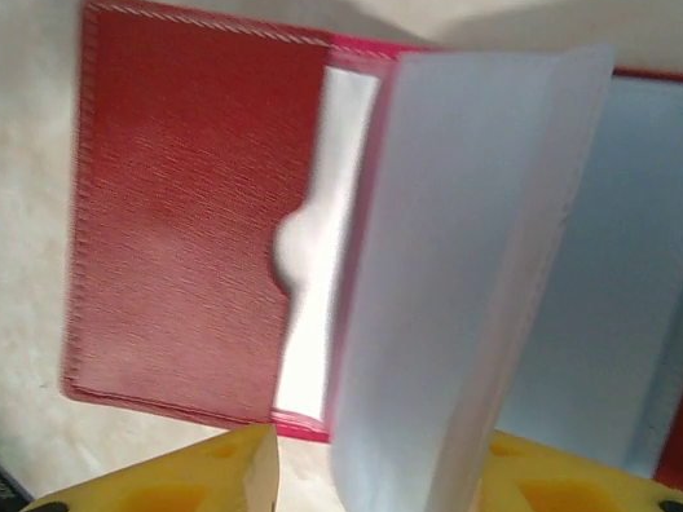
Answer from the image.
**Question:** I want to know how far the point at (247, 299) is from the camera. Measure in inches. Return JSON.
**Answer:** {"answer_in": 5.2}

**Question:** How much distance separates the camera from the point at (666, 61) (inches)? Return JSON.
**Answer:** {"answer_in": 3.5}

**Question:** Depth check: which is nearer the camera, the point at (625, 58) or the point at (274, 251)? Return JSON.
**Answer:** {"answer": "point at (625, 58)"}

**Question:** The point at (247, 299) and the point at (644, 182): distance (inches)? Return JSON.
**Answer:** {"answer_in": 3.7}

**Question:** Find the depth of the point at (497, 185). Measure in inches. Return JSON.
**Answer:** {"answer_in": 3.6}

